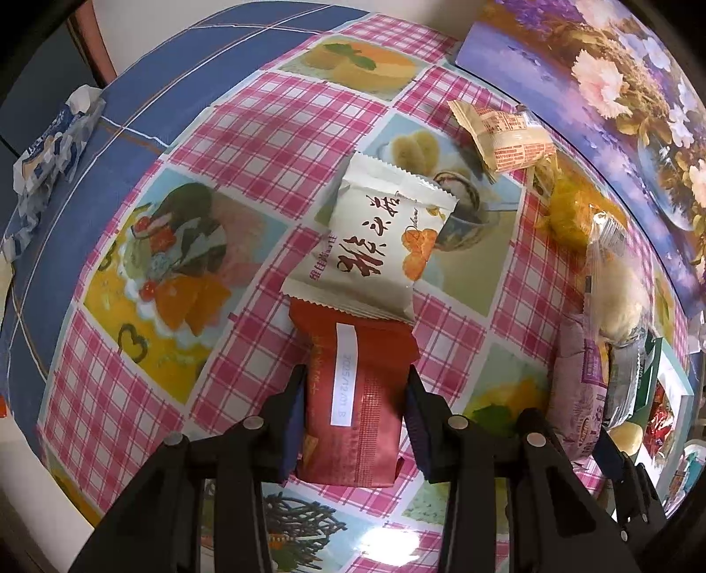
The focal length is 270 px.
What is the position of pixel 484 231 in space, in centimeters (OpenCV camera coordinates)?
(8.4, -4.5, 15.3)

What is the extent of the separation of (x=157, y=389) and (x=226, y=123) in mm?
187

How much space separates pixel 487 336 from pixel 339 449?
100 mm

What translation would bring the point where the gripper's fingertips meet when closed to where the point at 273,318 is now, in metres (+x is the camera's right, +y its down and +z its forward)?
(-0.039, -0.027, 0.001)

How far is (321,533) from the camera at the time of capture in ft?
0.357

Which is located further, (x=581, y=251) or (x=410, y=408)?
(x=581, y=251)

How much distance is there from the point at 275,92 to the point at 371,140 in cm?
9.6

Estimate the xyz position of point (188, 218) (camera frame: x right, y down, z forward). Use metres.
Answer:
(-0.099, -0.051, 0.137)

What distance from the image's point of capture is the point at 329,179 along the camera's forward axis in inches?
5.89

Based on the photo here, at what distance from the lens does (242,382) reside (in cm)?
12.3

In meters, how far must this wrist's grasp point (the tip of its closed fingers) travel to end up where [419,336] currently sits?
0.040

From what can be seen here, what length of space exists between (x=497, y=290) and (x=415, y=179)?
0.267 feet

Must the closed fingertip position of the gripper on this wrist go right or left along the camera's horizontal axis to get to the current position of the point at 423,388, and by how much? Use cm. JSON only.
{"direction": "right", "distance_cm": 2.8}

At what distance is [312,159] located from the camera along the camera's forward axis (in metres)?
0.152

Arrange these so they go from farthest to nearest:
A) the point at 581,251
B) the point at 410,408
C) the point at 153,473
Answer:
the point at 581,251 → the point at 410,408 → the point at 153,473

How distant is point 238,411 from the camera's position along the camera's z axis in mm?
120

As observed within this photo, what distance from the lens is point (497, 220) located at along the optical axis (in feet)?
0.513

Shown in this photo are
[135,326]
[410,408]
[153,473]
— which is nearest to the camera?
[153,473]

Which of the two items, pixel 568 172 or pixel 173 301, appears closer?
pixel 173 301

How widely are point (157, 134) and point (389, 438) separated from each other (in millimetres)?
269

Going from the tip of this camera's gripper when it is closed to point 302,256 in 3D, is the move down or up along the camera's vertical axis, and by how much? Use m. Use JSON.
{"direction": "up", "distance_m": 0.059}

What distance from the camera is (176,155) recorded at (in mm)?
145

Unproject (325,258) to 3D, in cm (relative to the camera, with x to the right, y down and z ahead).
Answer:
(-1.2, -2.0, 12.2)

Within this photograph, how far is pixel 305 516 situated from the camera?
4.36 inches

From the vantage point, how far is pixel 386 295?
0.399 ft

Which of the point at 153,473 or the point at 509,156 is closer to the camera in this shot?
the point at 153,473

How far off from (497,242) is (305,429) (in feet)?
0.504
